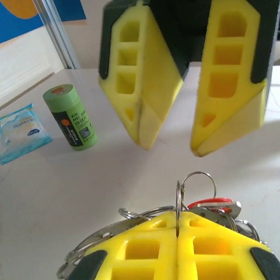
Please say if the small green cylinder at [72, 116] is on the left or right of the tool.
Left
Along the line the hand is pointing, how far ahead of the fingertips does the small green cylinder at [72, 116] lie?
27.6 cm
